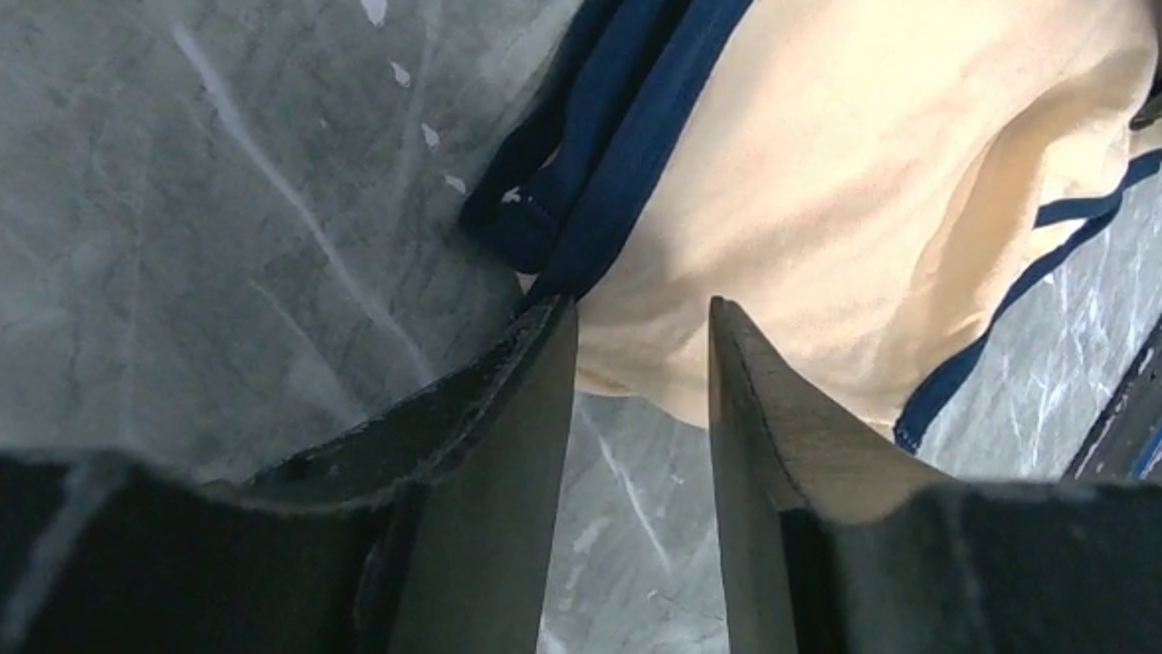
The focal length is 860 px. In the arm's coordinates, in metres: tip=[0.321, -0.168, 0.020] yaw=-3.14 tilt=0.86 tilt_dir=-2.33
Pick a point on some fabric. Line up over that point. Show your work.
Fabric: at (858, 151)
Going straight down, the gripper lands at: (608, 299)
Gap right in the picture ≈ 0.058 m
Gap up in the picture ≈ 0.021 m
Picture right, in the arm's axes = (cos(yaw), sin(yaw)) = (cos(-3.14), sin(-3.14)) = (-1.000, -0.002)
Picture up, in the arm's axes = (-sin(yaw), cos(yaw)) = (0.002, -1.000)
Move = gap right * picture right + gap up * picture up = 0.058 * (-1.000, -0.002) + 0.021 * (0.002, -1.000) = (-0.058, -0.021) m
Goal = tip + move = (0.321, -0.168) + (-0.058, -0.021) = (0.263, -0.189) m
Length of the move = sqrt((-0.058)^2 + (-0.021)^2) = 0.062 m
Lined up to begin with (within 0.02 m)? 0.062 >= 0.02, so no
